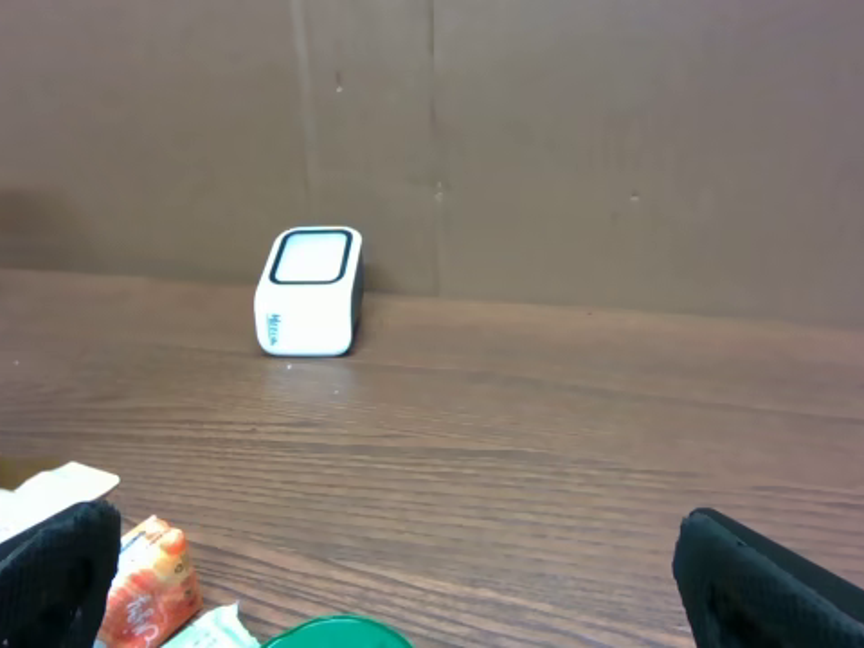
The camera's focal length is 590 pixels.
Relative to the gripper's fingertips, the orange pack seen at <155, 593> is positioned 115 mm left, 156 mm down and 121 mm forward.
